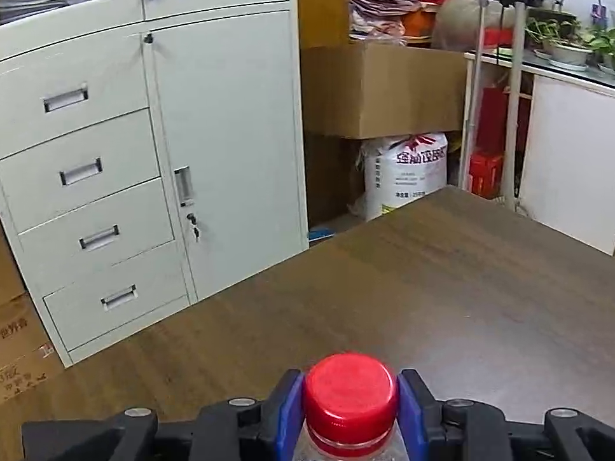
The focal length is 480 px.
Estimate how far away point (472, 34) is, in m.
1.558
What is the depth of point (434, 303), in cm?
44.8
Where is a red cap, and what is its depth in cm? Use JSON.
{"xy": [348, 390], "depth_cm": 12.9}
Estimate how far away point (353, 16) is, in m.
1.679
